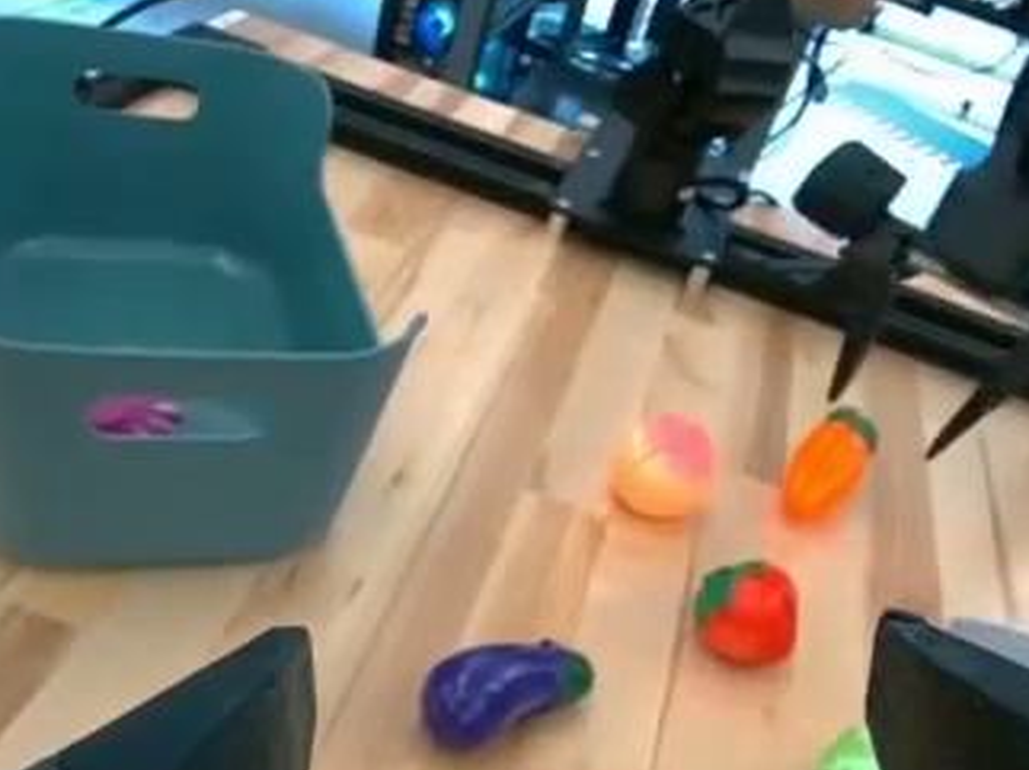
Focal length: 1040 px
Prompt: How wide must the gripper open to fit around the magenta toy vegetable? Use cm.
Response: 3.0 cm

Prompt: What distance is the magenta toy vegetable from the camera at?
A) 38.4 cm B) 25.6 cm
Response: A) 38.4 cm

